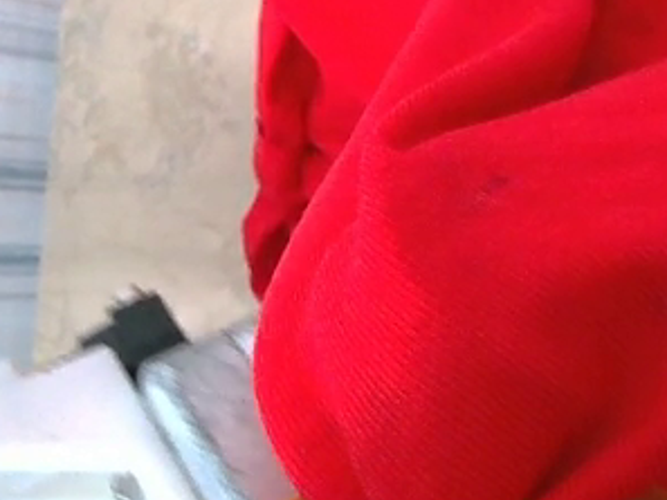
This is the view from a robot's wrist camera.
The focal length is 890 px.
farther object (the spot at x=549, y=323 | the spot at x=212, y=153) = The spot at x=212, y=153.
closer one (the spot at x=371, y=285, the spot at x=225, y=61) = The spot at x=371, y=285.
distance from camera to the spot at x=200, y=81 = 57.8 centimetres.
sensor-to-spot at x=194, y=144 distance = 58.2 centimetres.
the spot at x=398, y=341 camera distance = 7.0 centimetres.
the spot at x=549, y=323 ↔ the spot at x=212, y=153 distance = 50.6 centimetres.
